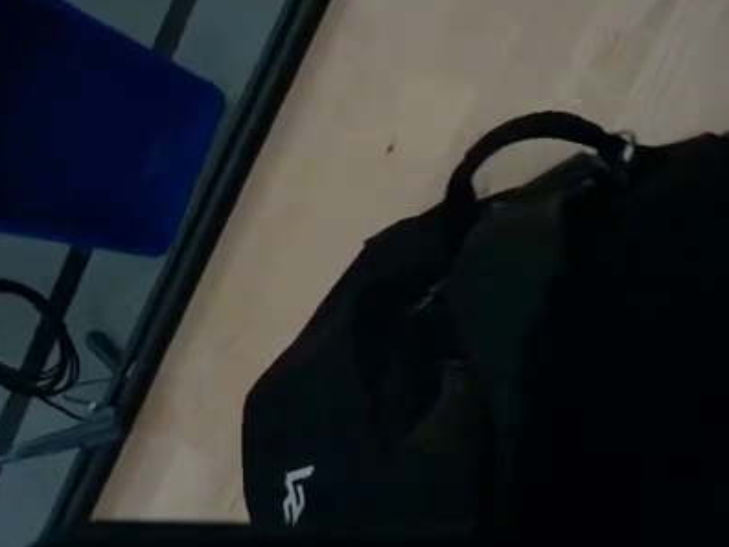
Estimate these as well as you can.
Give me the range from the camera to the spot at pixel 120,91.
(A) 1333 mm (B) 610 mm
A
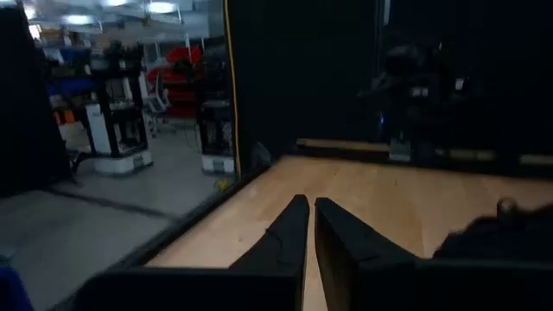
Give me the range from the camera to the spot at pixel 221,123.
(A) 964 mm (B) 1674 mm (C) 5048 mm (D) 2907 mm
D
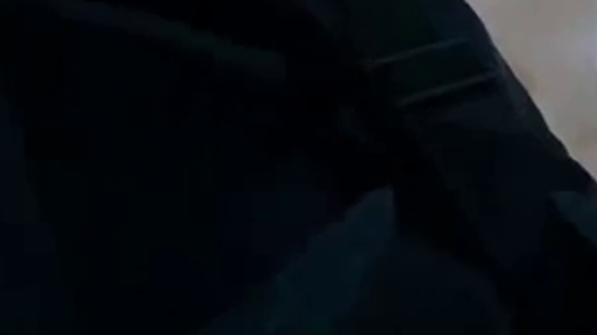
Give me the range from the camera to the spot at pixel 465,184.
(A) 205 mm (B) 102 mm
A
